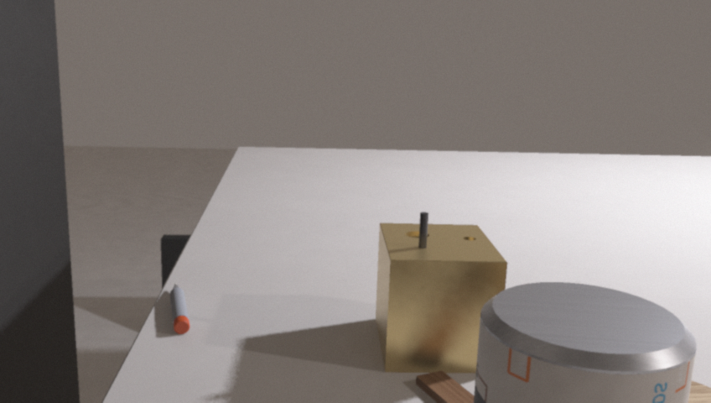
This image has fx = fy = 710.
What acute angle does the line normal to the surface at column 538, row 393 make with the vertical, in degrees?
Roughly 90 degrees
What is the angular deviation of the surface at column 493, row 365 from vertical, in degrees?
Roughly 0 degrees
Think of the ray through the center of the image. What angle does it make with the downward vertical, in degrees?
Roughly 77 degrees
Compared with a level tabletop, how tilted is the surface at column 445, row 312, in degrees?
Roughly 90 degrees
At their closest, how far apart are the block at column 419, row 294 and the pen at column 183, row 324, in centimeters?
Roughly 13 centimetres
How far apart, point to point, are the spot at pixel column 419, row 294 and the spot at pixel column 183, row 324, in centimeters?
Roughly 17 centimetres
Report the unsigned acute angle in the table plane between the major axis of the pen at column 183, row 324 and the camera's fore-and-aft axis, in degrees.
Roughly 17 degrees
